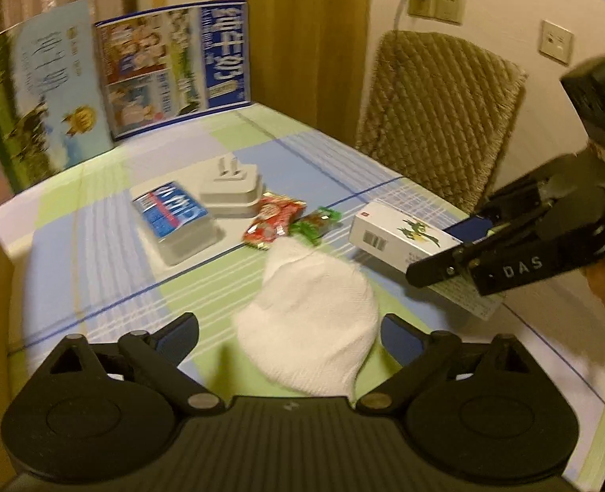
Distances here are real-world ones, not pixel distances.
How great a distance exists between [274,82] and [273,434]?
29.99 inches

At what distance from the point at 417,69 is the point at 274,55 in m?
0.372

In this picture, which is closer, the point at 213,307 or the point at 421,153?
the point at 213,307

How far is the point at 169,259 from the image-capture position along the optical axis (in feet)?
0.763

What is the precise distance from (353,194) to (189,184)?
19.2cm

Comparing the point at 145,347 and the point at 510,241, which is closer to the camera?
the point at 145,347

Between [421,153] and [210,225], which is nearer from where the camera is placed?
[210,225]

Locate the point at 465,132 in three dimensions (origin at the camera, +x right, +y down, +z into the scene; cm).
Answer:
(40.1, -27.5, 60.7)

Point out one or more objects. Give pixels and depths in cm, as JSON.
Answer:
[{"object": "white cloth", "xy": [310, 314], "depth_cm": 17.0}, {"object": "quilted chair", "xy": [437, 123], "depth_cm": 66.0}, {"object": "green candy", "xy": [316, 223], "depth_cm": 26.7}, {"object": "white plug adapter", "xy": [231, 189], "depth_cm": 27.3}, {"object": "red snack packet", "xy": [274, 223], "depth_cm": 26.0}, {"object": "blue label", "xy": [171, 221], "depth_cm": 23.1}]

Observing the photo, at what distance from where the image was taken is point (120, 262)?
0.234m

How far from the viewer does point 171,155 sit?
1.267 ft

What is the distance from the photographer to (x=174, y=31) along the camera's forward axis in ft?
1.224

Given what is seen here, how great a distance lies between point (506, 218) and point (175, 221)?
264 mm

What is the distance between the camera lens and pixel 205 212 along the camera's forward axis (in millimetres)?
242

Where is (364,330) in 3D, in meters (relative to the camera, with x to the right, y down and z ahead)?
(0.038, 0.051, 0.172)

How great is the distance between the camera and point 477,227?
0.650 feet

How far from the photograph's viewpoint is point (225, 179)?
0.282 m

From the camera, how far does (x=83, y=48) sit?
0.893ft
